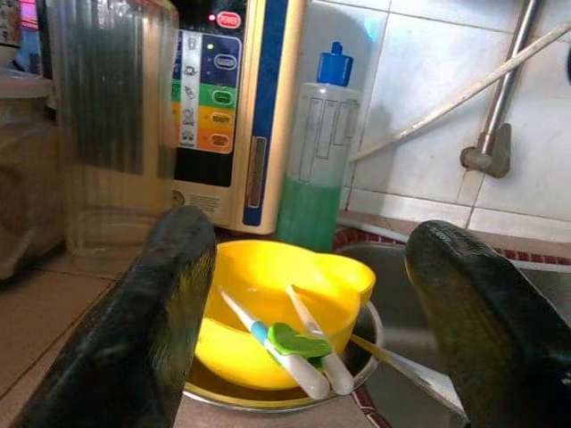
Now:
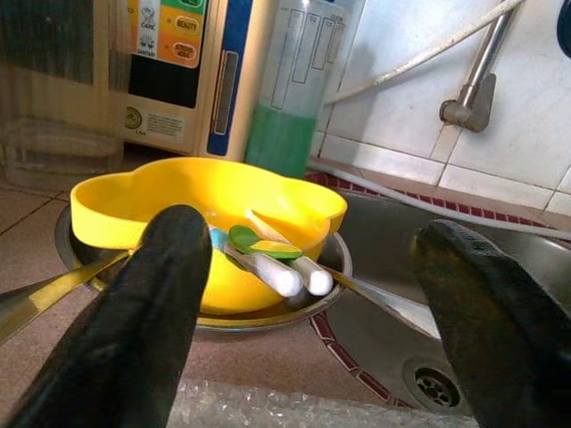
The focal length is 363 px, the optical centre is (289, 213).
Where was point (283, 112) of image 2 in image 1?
[310, 184]
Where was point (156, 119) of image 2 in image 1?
[197, 198]
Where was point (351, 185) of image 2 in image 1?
[380, 237]
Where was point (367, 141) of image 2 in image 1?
[391, 192]
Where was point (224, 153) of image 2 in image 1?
[258, 224]
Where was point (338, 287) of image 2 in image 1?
[372, 359]
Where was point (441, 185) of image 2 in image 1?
[470, 227]
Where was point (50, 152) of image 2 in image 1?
[111, 239]
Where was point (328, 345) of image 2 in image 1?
[368, 415]
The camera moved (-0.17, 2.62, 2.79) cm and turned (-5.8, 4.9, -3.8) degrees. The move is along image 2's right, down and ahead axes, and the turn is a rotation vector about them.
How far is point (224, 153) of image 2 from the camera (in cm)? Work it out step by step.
Match in image 1: (258, 224)
Lens distortion: small
With the camera's turn undone = (258, 224) rotated by (5.8, -4.9, 3.8) degrees = (227, 184)
Parallax in y = 184 - 153 = 31 px
Pixels from centre = 184 - 213 = -29 px
Depth = (focal length * move down - pixels from centre * move ahead) / parallax = (363 * 2.62 - (-29) * 2.79) / 31 = (951.06 - (-80.91)) / 31 = 1031.97 / 31 = 33.3 cm
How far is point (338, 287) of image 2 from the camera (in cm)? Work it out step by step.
Match in image 1: (372, 359)
Lens distortion: small
With the camera's turn undone = (372, 359) rotated by (5.8, -4.9, 3.8) degrees = (329, 320)
Parallax in y = 320 - 287 = 33 px
Pixels from centre = 320 - 213 = 107 px
Depth = (focal length * move down - pixels from centre * move ahead) / parallax = (363 * 2.62 - 107 * 2.79) / 33 = (951.06 - 298.53) / 33 = 652.53 / 33 = 19.8 cm
